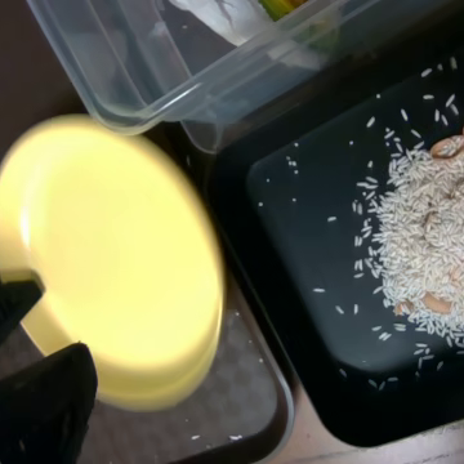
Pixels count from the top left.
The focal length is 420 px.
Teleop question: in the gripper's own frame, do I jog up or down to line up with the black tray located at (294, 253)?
down
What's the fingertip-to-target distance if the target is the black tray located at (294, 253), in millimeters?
172mm
